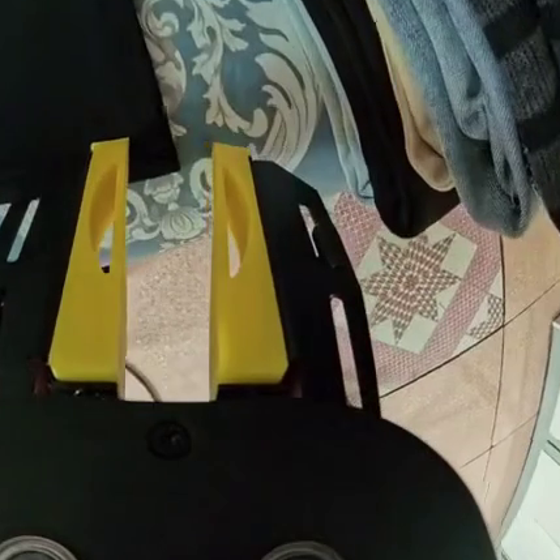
camera range gap pixel (410, 303) over pixel (176, 326) (m): 0.197
viewer distance to pixel (157, 423) (m): 0.054
pixel (385, 65) vs pixel (200, 293) closest: pixel (385, 65)
pixel (67, 419) camera range (m): 0.050
pixel (11, 98) depth estimate (m): 0.170
distance pixel (200, 293) to pixel (385, 65) (m): 0.858
